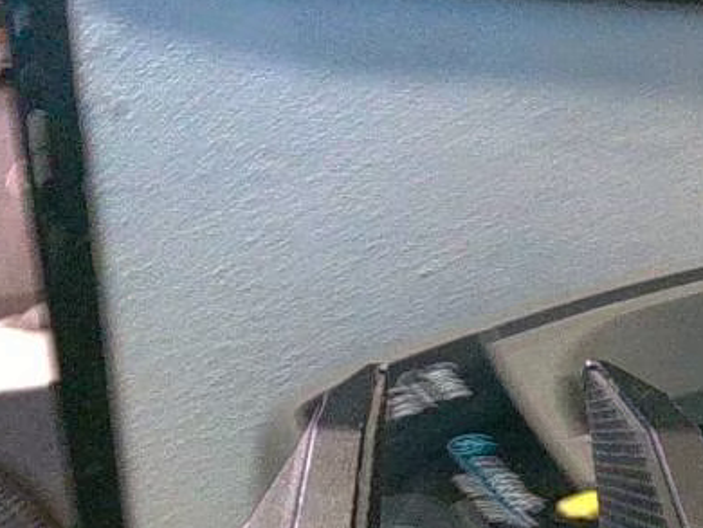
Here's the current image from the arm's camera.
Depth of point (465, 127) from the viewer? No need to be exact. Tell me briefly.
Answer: Roughly 50 cm.
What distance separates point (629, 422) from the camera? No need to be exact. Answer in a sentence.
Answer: It's about 9 cm away.
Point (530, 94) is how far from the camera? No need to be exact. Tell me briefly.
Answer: Looks like 50 cm.
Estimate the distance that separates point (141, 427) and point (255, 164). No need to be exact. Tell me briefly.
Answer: Looks like 19 cm.
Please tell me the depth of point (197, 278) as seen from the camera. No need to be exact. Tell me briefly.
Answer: 47 cm.
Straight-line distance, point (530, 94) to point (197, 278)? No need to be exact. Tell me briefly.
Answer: 26 cm or so.
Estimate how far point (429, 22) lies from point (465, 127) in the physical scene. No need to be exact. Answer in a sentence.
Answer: It comes to 7 cm.
